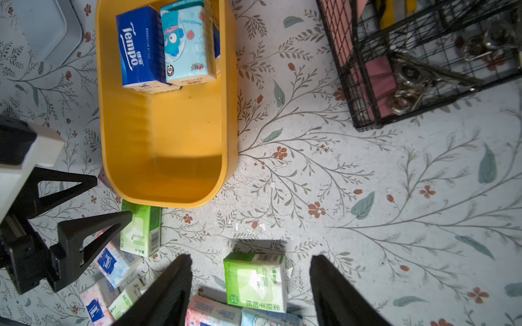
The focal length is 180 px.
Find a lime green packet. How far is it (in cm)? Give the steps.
Location: (254, 272)
Edge pixels: (225, 280), (285, 283)
Span in pixels = sqrt((285 - 225)^2 + (283 - 280)^2) = 60 px
True span ≈ 7.4 cm
Distance from the camera = focal length * true span / span in pixels = 180 * 7.4 / 60 = 22.2 cm
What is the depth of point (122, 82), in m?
0.213
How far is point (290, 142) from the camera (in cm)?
22.6
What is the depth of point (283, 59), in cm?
22.2
